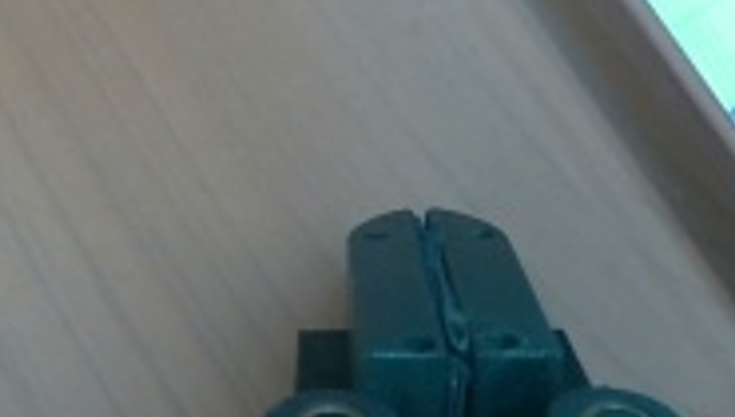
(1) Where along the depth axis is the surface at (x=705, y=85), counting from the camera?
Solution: roughly 12 cm
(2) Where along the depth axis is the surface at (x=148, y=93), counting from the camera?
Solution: roughly 12 cm
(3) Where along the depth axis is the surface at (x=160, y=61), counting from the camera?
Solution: roughly 12 cm
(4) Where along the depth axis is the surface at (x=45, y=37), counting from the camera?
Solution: roughly 12 cm
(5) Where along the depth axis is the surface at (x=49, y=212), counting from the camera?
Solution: roughly 11 cm
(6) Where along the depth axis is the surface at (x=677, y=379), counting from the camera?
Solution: roughly 12 cm
